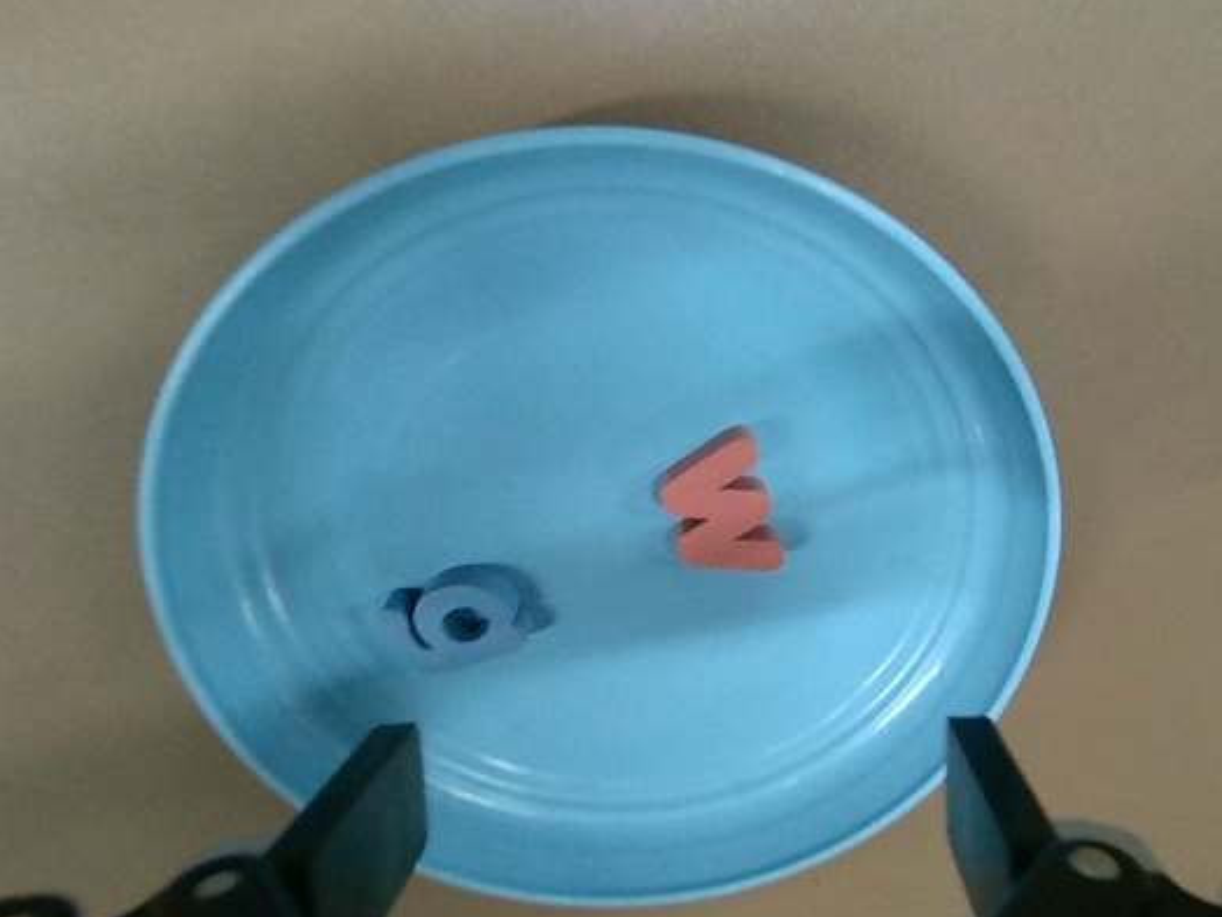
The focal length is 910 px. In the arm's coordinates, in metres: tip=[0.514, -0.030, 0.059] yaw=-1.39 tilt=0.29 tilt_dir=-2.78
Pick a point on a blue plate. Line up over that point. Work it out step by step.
Blue plate: pixel (465, 367)
Where the gripper would land: (685, 568)
Error right in the picture ≈ -0.047 m
Error up in the picture ≈ 0.050 m
Picture right, in the arm's axes = (cos(yaw), sin(yaw)) = (cos(-1.39), sin(-1.39)) = (0.180, -0.984)
Picture up, in the arm's axes = (-sin(yaw), cos(yaw)) = (0.984, 0.180)
Move = error right * picture right + error up * picture up = -0.047 * (0.180, -0.984) + 0.050 * (0.984, 0.180) = (0.041, 0.055) m
Target = tip + move = (0.514, -0.030) + (0.041, 0.055) = (0.555, 0.025) m
Length of the move = sqrt(0.041^2 + 0.055^2) = 0.069 m
Lined up before the move (within 0.02 m)? 0.069 >= 0.02, so no
